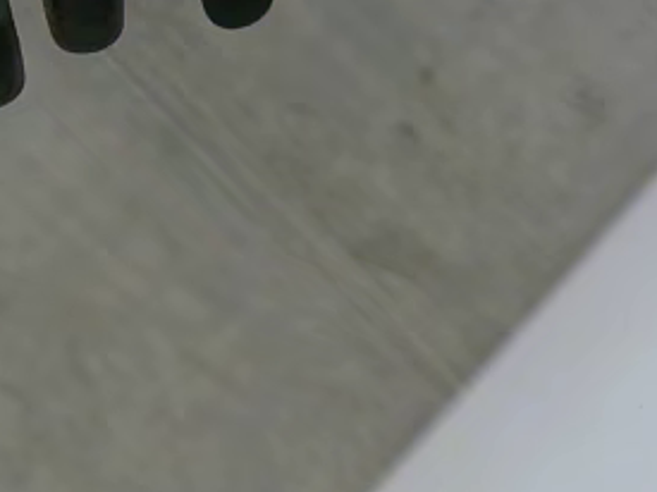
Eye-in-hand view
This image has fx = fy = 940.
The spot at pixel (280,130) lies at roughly 63 centimetres from the camera.
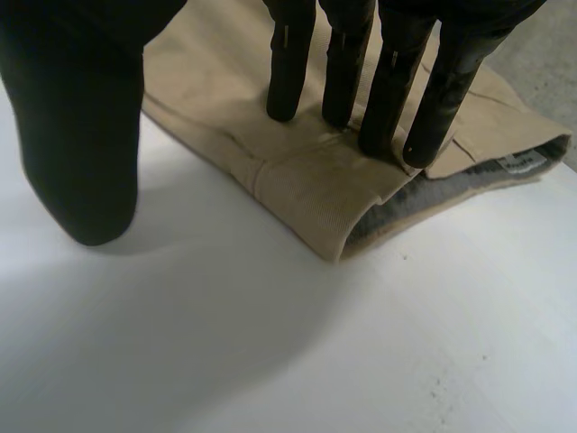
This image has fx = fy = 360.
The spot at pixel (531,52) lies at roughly 52 centimetres from the camera.
